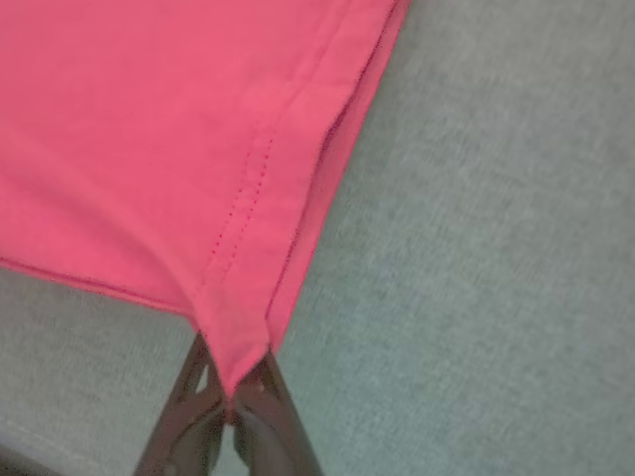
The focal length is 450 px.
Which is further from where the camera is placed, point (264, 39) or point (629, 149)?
point (629, 149)

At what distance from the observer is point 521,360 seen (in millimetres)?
162

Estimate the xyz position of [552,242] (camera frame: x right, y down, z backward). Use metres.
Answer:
(0.077, 0.002, -0.168)

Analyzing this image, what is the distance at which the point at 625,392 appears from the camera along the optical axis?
0.539ft

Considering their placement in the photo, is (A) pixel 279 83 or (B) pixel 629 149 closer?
(A) pixel 279 83

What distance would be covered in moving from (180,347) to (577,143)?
0.15 m

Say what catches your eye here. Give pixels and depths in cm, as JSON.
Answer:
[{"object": "garment", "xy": [24, 99], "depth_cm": 14.0}]

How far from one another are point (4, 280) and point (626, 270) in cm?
22.1

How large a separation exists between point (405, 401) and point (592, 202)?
0.09 m

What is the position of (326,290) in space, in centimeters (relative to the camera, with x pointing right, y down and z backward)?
(0.3, 1.8, -15.9)

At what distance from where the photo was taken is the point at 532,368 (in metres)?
0.16

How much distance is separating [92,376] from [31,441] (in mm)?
42

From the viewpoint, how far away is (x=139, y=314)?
5.98 inches

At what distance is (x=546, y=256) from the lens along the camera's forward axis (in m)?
0.17

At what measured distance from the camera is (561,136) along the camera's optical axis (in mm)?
173

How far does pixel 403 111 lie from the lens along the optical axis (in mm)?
168

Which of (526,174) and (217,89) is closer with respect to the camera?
(217,89)

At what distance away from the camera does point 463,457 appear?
15.8 centimetres
